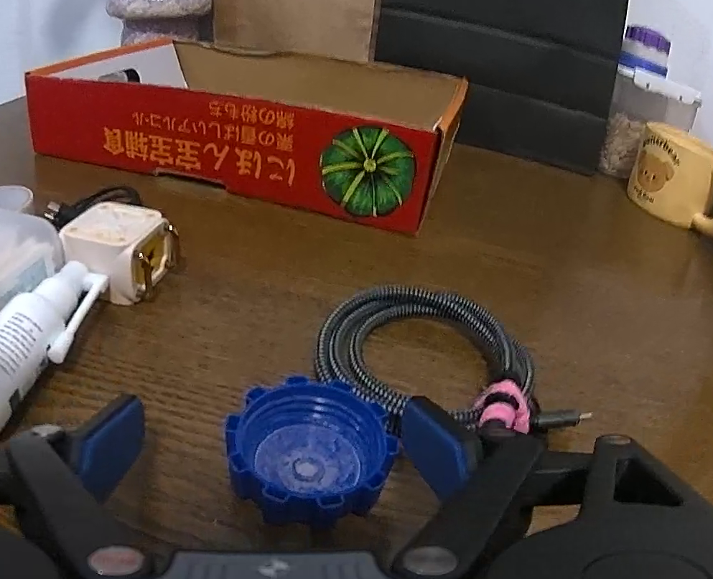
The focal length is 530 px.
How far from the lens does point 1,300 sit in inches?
7.08

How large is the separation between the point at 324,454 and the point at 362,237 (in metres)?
0.189

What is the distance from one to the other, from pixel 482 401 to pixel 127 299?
164 mm

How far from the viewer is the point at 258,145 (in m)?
0.333

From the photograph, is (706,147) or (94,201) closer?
(94,201)

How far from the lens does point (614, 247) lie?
15.11 inches

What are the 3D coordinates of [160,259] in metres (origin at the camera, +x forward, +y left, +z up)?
(0.256, 0.098, 0.015)

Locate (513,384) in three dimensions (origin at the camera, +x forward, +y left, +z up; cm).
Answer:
(20.0, -6.2, -3.7)

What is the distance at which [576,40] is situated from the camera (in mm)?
474

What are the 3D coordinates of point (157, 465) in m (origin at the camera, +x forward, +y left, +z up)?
(0.168, 0.067, -0.061)

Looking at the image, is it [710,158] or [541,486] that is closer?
[541,486]

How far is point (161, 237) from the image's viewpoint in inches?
9.86

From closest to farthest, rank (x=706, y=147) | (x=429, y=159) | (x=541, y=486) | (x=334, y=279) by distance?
(x=541, y=486)
(x=334, y=279)
(x=429, y=159)
(x=706, y=147)

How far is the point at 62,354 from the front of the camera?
7.08 inches

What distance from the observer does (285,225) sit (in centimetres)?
33.1

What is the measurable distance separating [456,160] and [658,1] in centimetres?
37.7

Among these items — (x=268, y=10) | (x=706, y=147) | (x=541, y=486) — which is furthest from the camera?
(x=268, y=10)

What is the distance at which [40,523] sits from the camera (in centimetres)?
6.1

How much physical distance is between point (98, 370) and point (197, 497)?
7.6cm

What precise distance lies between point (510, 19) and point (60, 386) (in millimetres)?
514

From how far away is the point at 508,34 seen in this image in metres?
0.491

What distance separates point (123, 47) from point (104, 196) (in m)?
0.253

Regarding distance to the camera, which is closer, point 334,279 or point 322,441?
point 322,441
